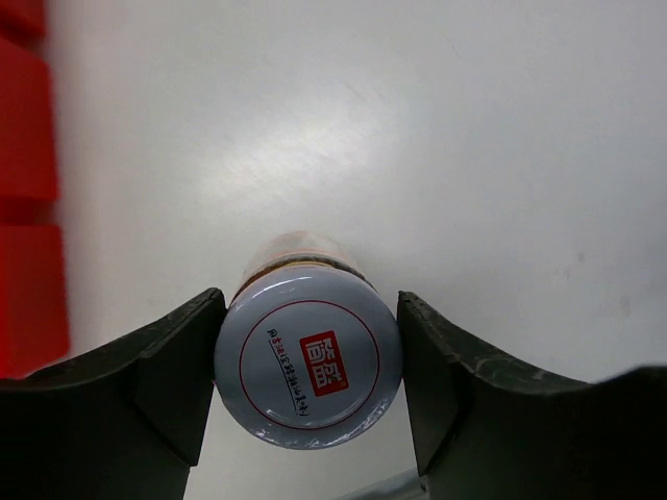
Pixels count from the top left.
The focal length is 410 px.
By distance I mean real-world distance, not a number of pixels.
Prompt: Determine the distance from pixel [51, 222] to pixel [625, 158]. Roughly is fine. Don't use digits.
Response: forty-three centimetres

Prompt: Please identify which of pixel [104, 449] and pixel [625, 158] is nearest the camera.
Response: pixel [104, 449]

Prompt: Compute the depth of pixel [306, 220] in camera coordinates. Roughly is fine. Don't use digits.
Response: thirty-one centimetres

Prompt: How far into the scene is pixel [51, 222], counting from the camera? Roughly is fine. Don't use digits.
Response: thirty-one centimetres

Prompt: How far is pixel [441, 115] from where the picture was taken? Roughly is fine. Don't use digits.
Response: thirty centimetres

Prompt: So how far away from us is pixel [393, 16] in this picture? Roughly is fine. Don't use digits.
Response: thirty centimetres

Prompt: From this vantage point, how far off is pixel [646, 55]? Roughly is fine. Don't use digits.
Response: twenty-nine centimetres

